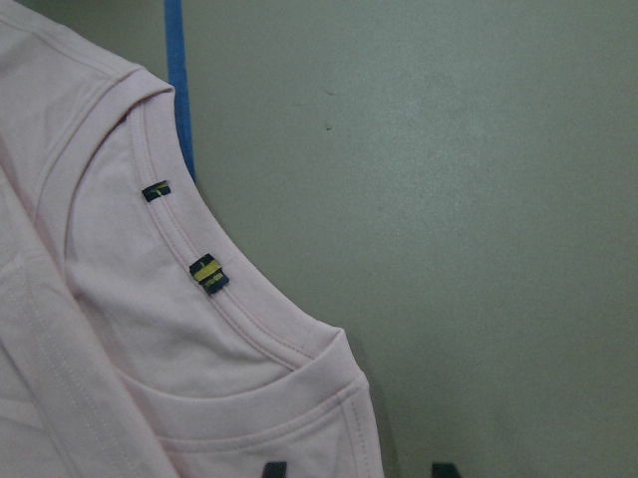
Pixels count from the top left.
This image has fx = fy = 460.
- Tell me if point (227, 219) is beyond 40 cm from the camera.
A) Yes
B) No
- B)
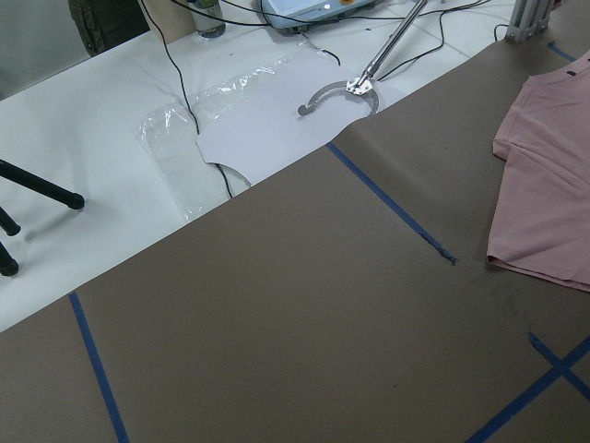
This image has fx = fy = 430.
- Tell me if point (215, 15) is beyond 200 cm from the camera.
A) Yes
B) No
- B)
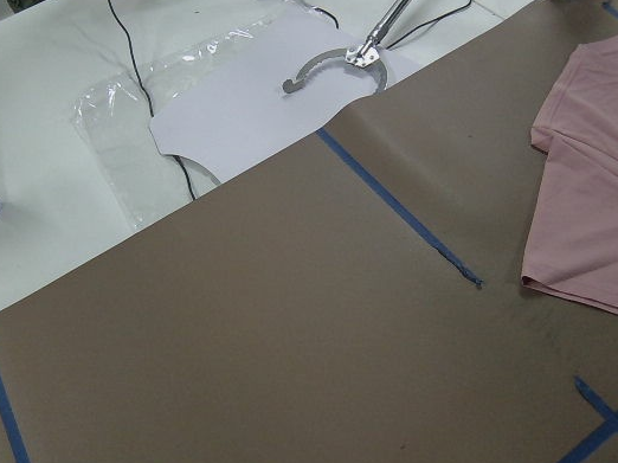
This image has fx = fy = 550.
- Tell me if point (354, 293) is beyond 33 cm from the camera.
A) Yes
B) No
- A)
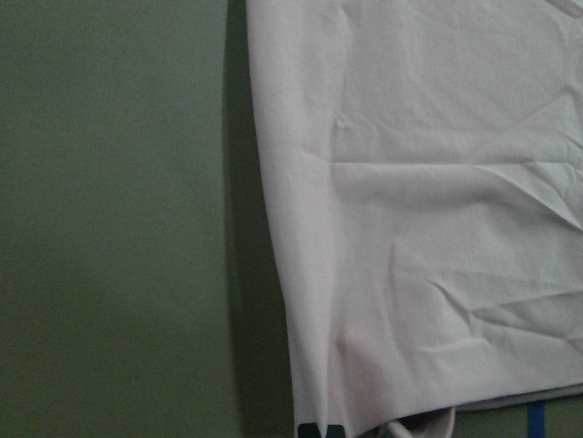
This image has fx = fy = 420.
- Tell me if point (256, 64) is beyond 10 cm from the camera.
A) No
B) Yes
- B)
